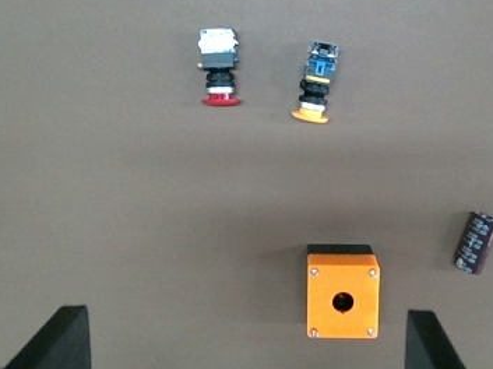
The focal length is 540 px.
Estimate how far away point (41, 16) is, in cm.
57.4
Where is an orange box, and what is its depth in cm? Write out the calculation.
Position in the image: (342, 271)
Opposite edges: (344, 245), (344, 337)
Apparent size = 337 − 245 = 92 px
True size ≈ 9.4 cm
Distance from the camera = focal length × true size ÷ apparent size = 540 × 9.4 ÷ 92 = 55.2 cm
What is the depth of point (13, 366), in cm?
11.9
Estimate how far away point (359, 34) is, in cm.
56.9
